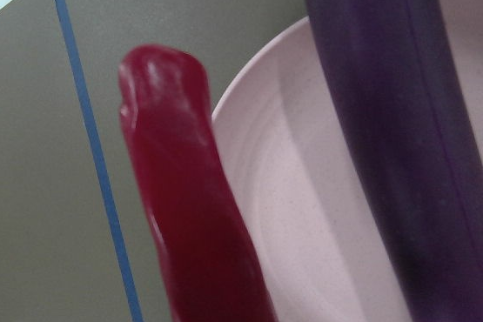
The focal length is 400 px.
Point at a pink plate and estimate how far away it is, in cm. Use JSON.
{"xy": [318, 226], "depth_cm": 20.5}
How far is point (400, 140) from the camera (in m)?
0.136
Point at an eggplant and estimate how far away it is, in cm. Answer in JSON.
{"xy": [386, 114], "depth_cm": 13.5}
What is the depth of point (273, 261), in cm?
21.9
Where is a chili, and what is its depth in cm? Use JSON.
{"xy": [195, 244], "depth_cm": 14.1}
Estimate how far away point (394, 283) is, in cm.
19.0
